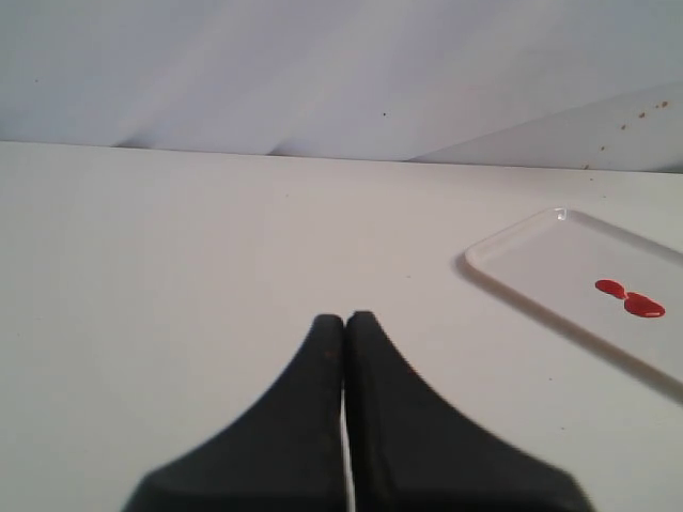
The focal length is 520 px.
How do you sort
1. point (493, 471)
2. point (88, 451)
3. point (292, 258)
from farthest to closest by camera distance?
point (292, 258) → point (88, 451) → point (493, 471)

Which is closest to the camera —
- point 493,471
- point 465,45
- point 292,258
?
point 493,471

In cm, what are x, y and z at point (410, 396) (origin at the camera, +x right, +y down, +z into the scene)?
(1.1, 2.2, 8.4)

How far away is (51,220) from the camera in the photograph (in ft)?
1.733

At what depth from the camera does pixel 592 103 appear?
64.0 cm

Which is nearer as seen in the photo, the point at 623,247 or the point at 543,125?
the point at 623,247

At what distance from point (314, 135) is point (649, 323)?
42.5cm

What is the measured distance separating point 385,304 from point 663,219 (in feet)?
1.172

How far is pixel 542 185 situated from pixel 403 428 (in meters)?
0.632

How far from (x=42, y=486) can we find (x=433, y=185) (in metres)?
0.487

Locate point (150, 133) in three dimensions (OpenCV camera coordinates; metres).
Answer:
(-0.247, -0.159, 0.674)

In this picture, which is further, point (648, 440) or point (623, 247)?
point (623, 247)

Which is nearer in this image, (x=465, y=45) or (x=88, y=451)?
(x=88, y=451)

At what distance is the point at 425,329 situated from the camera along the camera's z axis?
16.25 inches

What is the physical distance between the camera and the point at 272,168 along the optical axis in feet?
2.157

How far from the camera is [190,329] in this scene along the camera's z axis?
0.401 meters

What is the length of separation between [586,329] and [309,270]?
0.752ft

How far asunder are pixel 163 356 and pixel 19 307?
0.439 ft

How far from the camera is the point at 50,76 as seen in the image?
627mm

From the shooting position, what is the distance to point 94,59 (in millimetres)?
612

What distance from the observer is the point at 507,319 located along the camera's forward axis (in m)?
0.429

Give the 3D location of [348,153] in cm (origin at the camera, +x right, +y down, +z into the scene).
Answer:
(1.0, -13.5, 68.7)

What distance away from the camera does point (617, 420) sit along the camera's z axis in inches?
13.72
